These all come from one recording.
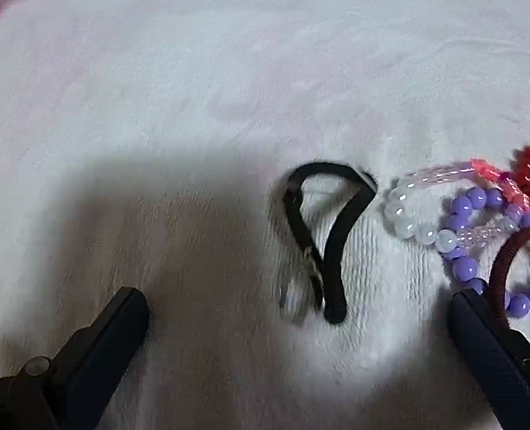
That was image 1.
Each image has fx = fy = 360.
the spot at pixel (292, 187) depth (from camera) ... 12.7 centimeters
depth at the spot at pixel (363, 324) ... 10.0 centimeters
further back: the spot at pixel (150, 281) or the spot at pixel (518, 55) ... the spot at pixel (518, 55)
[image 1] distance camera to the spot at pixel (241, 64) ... 17.2 centimeters
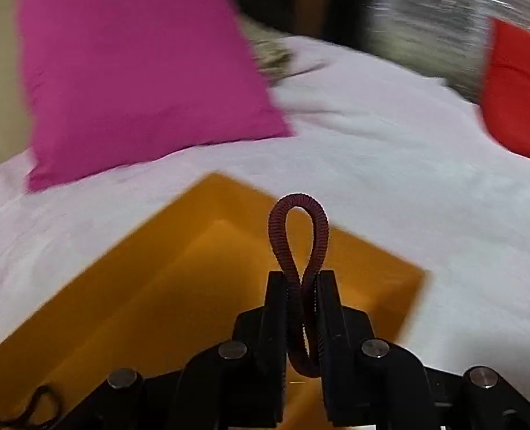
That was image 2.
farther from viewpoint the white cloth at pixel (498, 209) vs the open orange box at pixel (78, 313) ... the white cloth
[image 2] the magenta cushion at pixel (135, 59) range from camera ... 39.7 centimeters
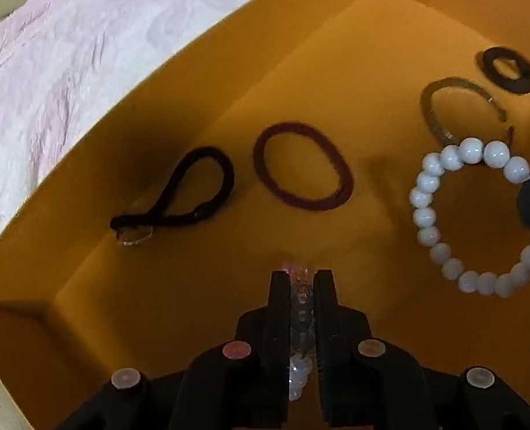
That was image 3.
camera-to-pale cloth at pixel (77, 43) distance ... 23.3 centimeters
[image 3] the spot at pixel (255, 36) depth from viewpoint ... 17.1 centimeters
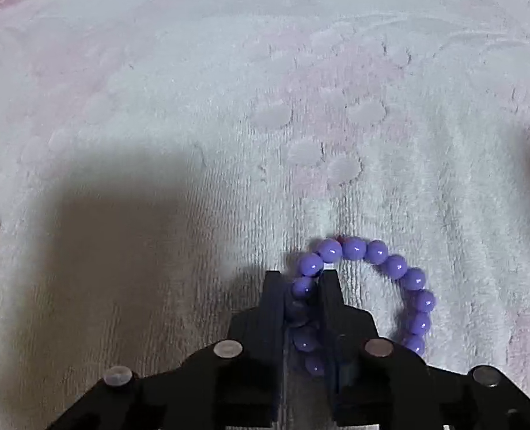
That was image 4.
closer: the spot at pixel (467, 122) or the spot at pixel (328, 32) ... the spot at pixel (467, 122)
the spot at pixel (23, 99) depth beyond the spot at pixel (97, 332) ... 6.6 centimeters
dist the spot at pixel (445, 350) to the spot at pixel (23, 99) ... 26.7 centimeters
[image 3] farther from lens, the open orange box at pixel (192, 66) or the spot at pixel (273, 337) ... the open orange box at pixel (192, 66)
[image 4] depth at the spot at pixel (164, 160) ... 15.6 centimeters
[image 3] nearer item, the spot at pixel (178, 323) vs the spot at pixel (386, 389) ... the spot at pixel (386, 389)
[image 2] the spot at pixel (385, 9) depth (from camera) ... 85.9 centimeters
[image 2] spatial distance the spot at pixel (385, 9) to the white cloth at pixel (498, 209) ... 74.5 centimeters
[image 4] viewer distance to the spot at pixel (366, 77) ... 18.5 centimeters
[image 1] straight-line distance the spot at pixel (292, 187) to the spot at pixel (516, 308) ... 9.1 centimeters
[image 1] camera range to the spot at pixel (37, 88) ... 17.0 centimeters
